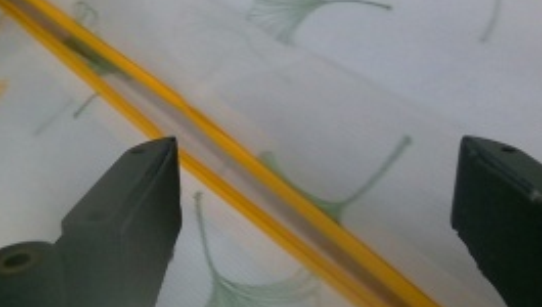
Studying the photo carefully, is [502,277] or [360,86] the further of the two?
[360,86]

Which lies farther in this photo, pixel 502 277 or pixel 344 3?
pixel 344 3

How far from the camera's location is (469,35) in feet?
0.563

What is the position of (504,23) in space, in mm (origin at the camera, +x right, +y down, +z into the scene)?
(92, -51, 171)

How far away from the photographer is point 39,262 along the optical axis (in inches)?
2.49

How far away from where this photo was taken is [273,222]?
148 millimetres

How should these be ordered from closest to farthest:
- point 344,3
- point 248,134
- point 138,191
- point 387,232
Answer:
1. point 138,191
2. point 387,232
3. point 248,134
4. point 344,3

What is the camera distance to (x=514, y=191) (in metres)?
0.078

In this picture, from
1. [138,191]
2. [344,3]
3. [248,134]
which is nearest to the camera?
[138,191]

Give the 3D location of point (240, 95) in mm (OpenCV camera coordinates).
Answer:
(-12, -23, 176)

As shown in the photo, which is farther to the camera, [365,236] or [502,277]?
[365,236]

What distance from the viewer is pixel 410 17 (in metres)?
0.183

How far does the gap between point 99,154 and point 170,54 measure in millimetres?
53

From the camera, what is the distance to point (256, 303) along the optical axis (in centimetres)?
13.7

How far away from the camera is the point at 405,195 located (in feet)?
0.471

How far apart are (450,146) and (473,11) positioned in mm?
66

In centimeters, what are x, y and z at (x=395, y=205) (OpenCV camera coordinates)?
(4.0, 1.7, 14.2)

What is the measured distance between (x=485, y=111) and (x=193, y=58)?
118 mm

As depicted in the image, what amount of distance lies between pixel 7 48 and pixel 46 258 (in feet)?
0.641

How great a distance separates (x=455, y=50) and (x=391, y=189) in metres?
0.066

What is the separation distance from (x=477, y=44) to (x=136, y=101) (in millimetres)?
139

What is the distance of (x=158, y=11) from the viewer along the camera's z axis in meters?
0.210

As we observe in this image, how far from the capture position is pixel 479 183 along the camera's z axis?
8.8 centimetres
